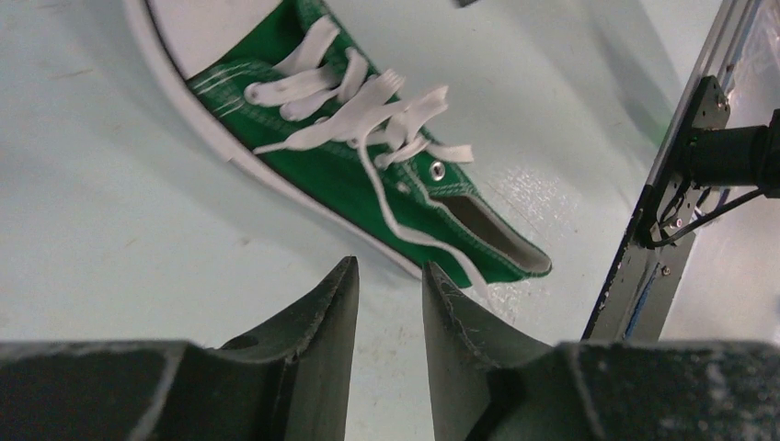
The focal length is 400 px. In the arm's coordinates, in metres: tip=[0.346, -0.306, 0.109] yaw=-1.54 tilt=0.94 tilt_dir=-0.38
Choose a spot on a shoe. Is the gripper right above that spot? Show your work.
Shoe: at (269, 78)
Going straight down, the gripper lands at: (305, 243)
Gap right in the picture ≈ -0.031 m
Gap up in the picture ≈ 0.081 m
Picture right, in the arm's axes = (cos(yaw), sin(yaw)) = (cos(-1.54), sin(-1.54)) = (0.031, -1.000)
Picture up, in the arm's axes = (-sin(yaw), cos(yaw)) = (1.000, 0.031)
Move = gap right × picture right + gap up × picture up = -0.031 × (0.031, -1.000) + 0.081 × (1.000, 0.031) = (0.080, 0.034) m
Target = tip + move = (0.346, -0.306) + (0.080, 0.034) = (0.426, -0.272) m
Length of the move = √(0.080² + 0.034²) = 0.087 m
Lined up (within 0.02 m)? 0.087 ≥ 0.02, so no
